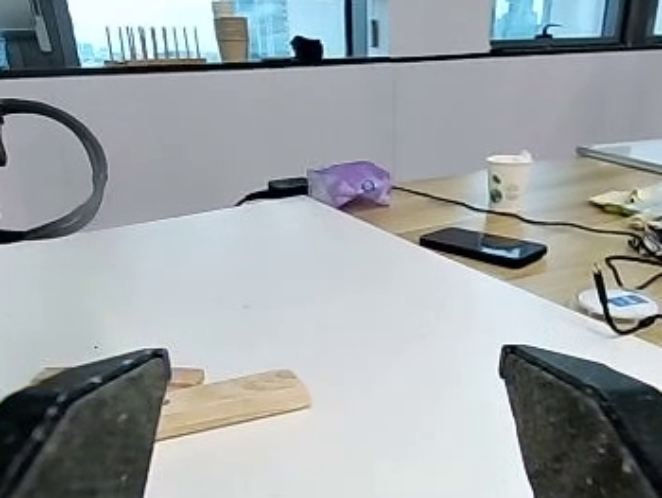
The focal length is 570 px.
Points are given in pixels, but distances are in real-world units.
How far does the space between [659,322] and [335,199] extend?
0.59 m

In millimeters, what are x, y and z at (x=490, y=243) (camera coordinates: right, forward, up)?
(213, 778, 6)

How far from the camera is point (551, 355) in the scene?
0.09 meters

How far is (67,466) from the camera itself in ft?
0.20

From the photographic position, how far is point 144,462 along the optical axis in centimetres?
8.7

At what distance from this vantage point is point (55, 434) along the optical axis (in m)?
0.06

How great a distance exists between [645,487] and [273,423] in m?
0.37

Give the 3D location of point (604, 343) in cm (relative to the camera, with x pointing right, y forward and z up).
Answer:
(23.0, 48.1, -8.0)

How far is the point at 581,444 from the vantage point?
6.9cm

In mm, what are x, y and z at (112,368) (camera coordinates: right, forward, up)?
(-32, 82, -17)

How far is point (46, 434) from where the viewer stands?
0.06 m

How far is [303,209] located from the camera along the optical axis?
101.9 cm

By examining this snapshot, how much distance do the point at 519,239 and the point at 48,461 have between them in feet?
2.66

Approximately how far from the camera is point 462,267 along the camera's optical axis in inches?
27.18

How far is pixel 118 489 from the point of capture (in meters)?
0.08
